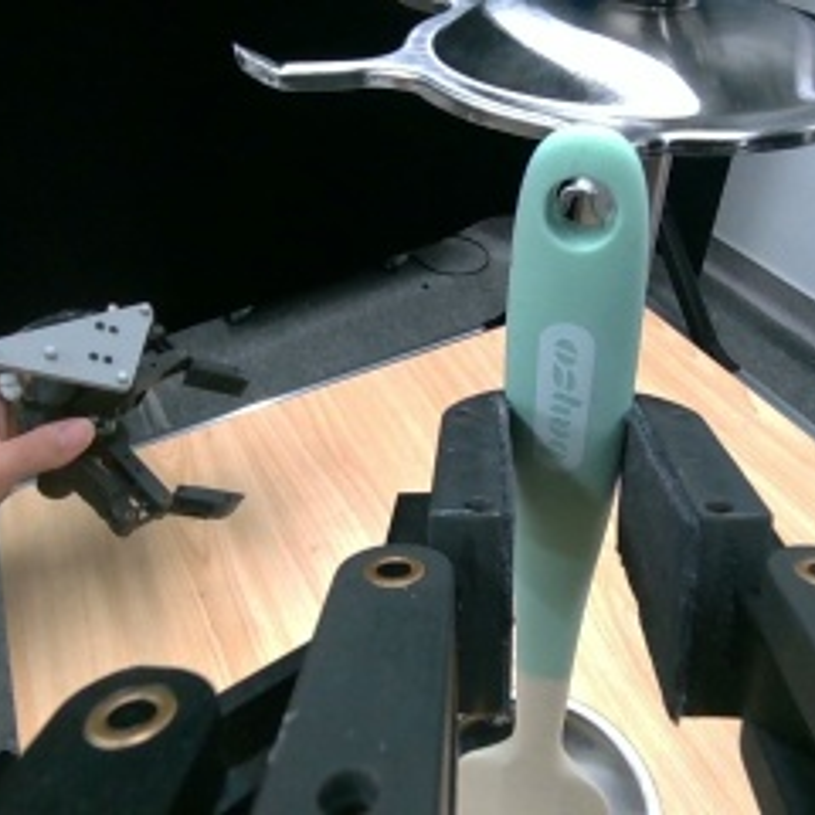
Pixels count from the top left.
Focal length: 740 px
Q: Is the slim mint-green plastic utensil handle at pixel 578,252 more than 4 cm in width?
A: no
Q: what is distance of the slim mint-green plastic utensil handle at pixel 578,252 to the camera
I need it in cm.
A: Somewhere near 8.9 cm.
